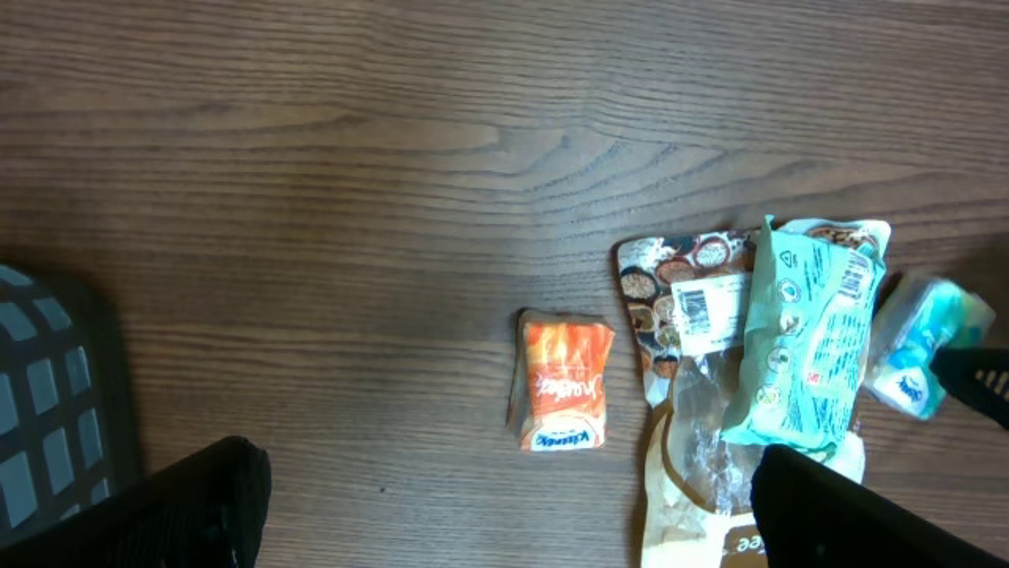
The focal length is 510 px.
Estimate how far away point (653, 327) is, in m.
0.283
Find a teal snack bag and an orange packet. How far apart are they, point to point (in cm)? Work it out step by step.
Teal snack bag: pixel (817, 269), depth: about 26.2 cm
Orange packet: pixel (558, 392), depth: about 27.4 cm
Offset in the image plane: about 14.8 cm
Depth offset = 27.4 - 26.2 = 1.2 cm
Distance = sqrt(offset in the image plane^2 + depth offset^2) = sqrt(14.8^2 + 1.2^2) = 14.8 cm
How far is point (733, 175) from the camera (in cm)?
29.7
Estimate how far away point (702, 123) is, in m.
0.292
